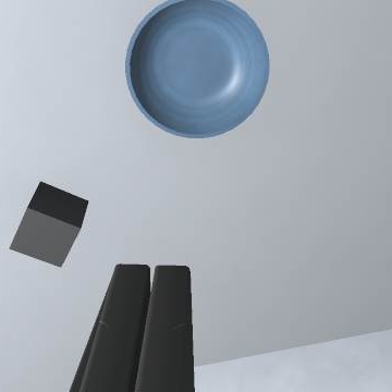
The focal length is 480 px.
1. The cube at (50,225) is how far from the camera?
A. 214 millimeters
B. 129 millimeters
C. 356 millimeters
C
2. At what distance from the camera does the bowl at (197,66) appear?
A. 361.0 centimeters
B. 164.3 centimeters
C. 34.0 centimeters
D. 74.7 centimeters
C
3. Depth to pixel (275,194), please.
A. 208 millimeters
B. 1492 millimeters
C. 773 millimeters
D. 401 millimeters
D
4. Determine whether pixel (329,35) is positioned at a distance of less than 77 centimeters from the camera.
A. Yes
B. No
A
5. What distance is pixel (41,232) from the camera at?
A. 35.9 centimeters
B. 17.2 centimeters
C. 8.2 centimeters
A
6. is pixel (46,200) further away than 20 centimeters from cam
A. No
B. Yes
B
